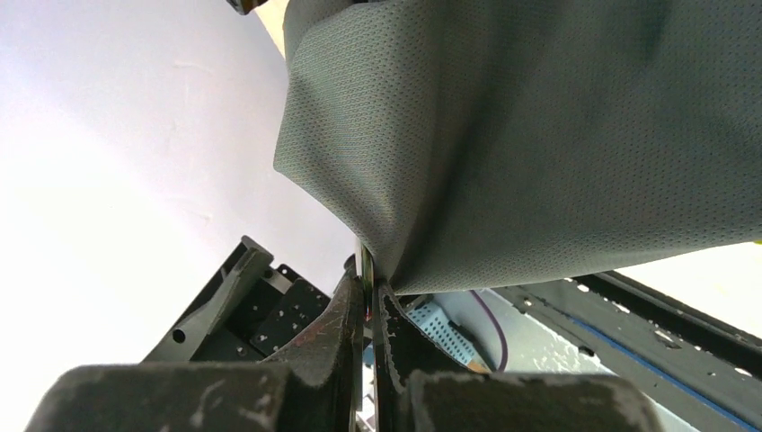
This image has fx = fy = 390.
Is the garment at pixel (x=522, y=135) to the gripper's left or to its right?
Right
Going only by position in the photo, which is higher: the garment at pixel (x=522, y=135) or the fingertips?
The garment at pixel (x=522, y=135)
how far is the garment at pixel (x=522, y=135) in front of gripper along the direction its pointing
3.9 cm
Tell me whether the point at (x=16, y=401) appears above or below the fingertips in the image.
Below
